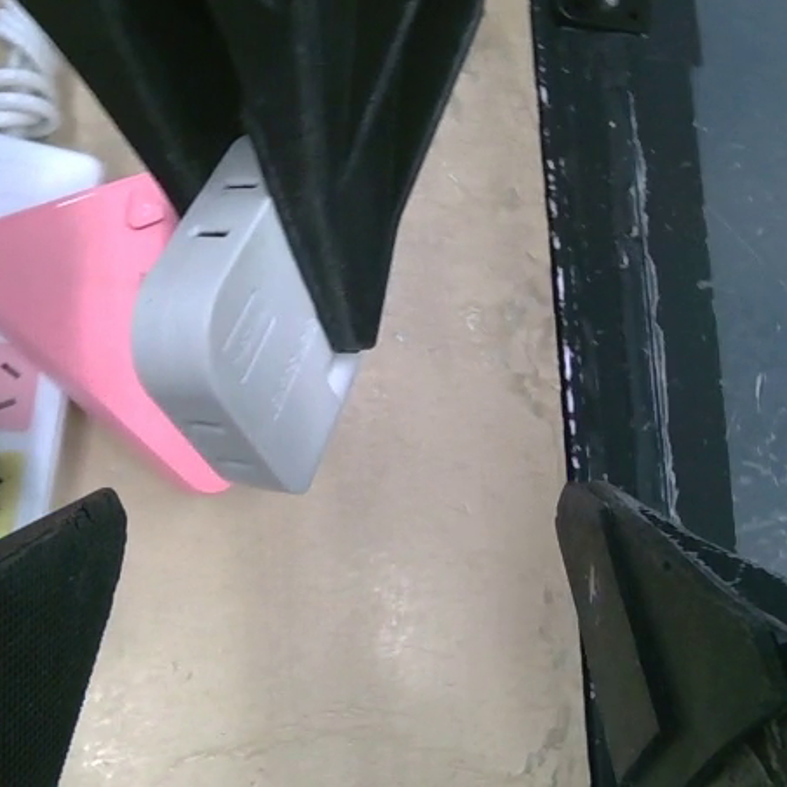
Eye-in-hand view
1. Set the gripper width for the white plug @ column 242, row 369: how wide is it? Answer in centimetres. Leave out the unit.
3.5
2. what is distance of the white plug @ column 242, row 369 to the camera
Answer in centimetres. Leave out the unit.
13.1
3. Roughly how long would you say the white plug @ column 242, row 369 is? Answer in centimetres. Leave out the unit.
5.7
